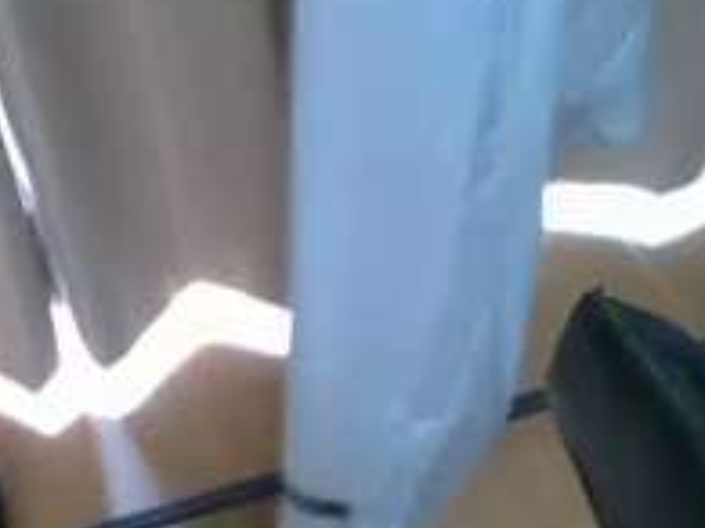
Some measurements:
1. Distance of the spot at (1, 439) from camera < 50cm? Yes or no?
No.
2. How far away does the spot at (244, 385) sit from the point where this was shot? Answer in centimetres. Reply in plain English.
Relative to the camera, the spot at (244, 385) sits at a depth of 104.5cm.
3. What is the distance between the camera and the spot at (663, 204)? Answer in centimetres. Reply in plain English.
From where the picture was taken, the spot at (663, 204) is about 118.5cm away.
